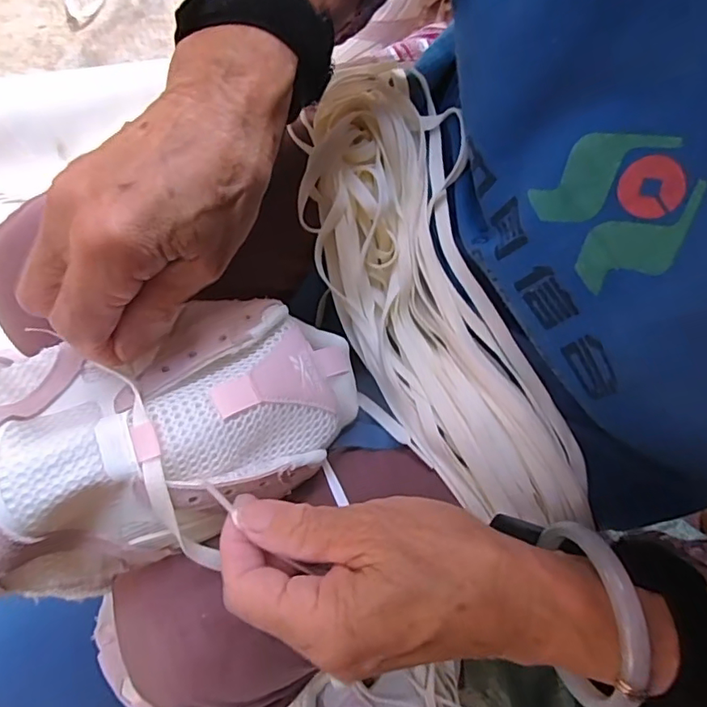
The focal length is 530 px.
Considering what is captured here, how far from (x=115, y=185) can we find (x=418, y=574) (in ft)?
0.56

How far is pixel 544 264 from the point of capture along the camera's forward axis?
252 millimetres

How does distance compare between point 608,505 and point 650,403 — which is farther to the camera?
point 608,505

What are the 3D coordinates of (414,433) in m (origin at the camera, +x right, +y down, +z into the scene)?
(0.035, 0.046, 0.309)

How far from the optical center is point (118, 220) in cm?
17.5

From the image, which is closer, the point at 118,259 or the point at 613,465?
the point at 118,259

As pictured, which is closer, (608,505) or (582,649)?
(582,649)

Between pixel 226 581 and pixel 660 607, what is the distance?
0.16m

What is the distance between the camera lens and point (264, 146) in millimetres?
200

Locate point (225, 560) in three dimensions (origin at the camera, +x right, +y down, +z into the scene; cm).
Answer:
(-5.1, 8.2, 21.1)

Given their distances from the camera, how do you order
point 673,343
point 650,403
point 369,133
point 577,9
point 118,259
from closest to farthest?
1. point 118,259
2. point 577,9
3. point 673,343
4. point 650,403
5. point 369,133

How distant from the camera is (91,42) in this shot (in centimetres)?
76.5

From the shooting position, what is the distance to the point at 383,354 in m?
0.32

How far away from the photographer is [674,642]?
194 mm

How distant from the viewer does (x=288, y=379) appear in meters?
0.25

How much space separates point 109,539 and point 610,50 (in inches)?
11.27

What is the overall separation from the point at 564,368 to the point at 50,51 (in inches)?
34.58

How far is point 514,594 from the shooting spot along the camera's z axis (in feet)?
0.61

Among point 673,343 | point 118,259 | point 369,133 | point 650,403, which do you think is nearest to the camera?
point 118,259

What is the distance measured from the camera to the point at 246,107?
0.19m

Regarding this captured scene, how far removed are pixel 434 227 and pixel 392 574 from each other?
0.635 feet

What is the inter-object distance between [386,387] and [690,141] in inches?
7.51

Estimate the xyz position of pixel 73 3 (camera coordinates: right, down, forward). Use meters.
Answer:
(-0.429, -0.535, 0.768)
